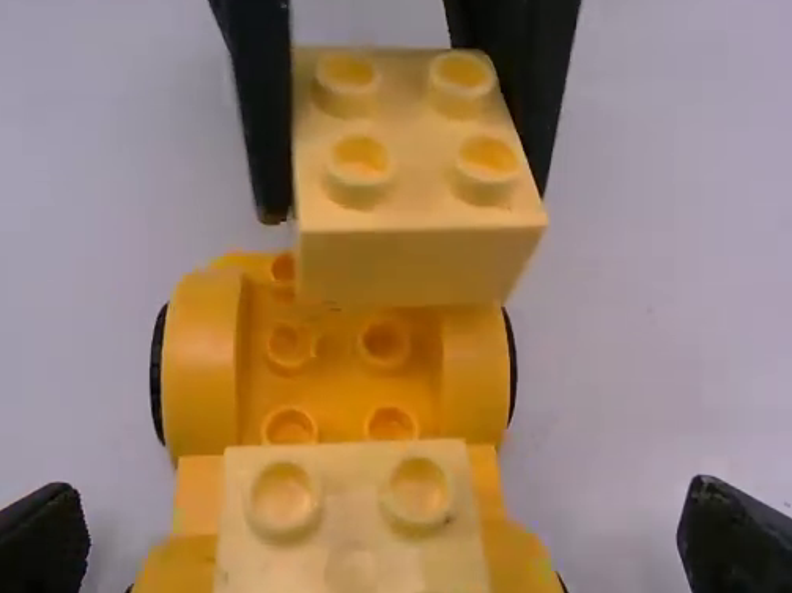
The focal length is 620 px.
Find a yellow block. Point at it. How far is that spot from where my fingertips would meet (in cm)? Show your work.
Where the fingertips would meet: pixel (381, 515), depth ≈ 9.5 cm
Yellow block: pixel (351, 557), depth ≈ 7.2 cm
Forward = object depth − fingertip depth = 7.2 − 9.5 = -2.3 cm
Right of the fingertips ≈ -0.4 cm
Down from the fingertips ≈ -0.3 cm
Total distance = √(forward² + right² + down²) = √((-2.3)² + (-0.4)² + (-0.3)²) = 2.4 cm
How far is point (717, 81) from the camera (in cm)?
20.9
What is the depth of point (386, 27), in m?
0.213
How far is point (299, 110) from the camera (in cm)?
8.6
